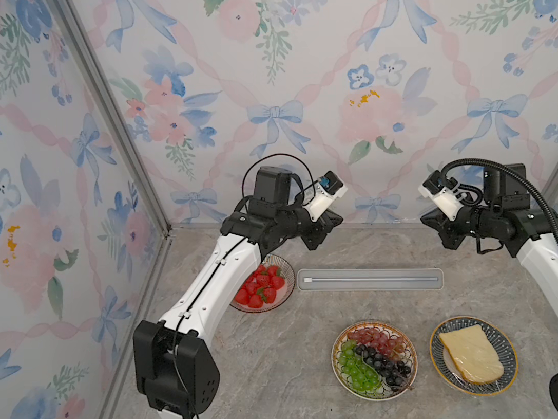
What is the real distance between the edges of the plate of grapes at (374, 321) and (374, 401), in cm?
19.7
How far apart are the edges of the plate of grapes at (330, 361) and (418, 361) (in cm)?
21.0
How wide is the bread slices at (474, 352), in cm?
11.4
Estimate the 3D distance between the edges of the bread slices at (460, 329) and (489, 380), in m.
0.133
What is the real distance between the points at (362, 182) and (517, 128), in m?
0.433
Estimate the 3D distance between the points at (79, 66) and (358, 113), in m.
0.644
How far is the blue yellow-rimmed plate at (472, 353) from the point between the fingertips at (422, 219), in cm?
35.3
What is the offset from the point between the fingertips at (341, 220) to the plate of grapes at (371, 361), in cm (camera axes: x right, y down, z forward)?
7.4, 32.0, 7.4
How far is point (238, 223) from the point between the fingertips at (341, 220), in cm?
27.3
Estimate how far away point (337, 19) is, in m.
0.823
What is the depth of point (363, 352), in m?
0.912
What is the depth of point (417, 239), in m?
1.205
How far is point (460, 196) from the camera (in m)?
0.699
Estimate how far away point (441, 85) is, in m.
0.926
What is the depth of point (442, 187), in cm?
69.6
